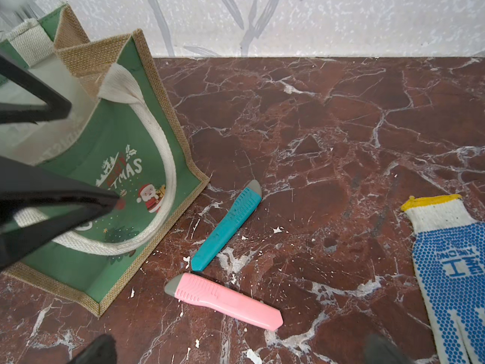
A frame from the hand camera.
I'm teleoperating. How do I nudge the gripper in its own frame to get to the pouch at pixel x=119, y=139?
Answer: 12.5 centimetres to the left, 2.4 centimetres up and 20.1 centimetres forward in the hand's frame.
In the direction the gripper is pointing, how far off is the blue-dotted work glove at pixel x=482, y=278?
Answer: About 16.7 centimetres, forward only.
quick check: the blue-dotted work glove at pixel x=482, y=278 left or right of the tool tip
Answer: The answer is right.
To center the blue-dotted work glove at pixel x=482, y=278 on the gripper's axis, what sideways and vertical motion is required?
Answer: Aligning the claw with the blue-dotted work glove at pixel x=482, y=278 in the gripper's own frame takes 28.5 centimetres to the right and 12.0 centimetres down.
